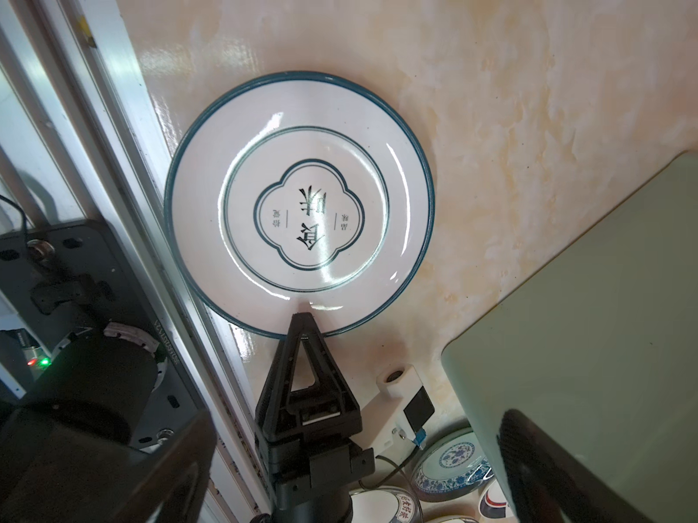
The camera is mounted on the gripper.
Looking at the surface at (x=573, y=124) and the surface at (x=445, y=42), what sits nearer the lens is the surface at (x=445, y=42).
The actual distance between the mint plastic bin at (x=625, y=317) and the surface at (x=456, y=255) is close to 130mm.
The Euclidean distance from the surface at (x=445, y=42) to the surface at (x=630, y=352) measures 236mm.
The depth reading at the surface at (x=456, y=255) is 263mm.
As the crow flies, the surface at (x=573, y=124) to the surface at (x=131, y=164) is 326mm.
